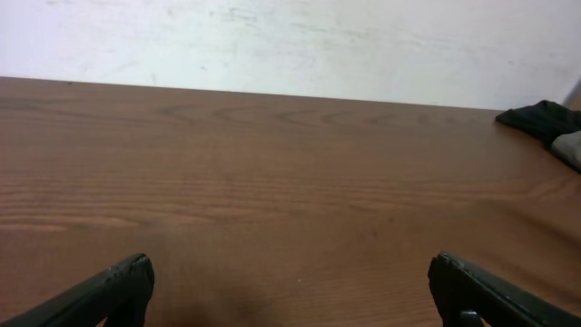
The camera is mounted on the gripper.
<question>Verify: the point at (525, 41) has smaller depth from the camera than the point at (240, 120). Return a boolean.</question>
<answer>False</answer>
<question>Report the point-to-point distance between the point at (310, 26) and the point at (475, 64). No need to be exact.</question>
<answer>~438 mm</answer>
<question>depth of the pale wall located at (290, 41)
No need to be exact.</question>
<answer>Around 560 mm.</answer>
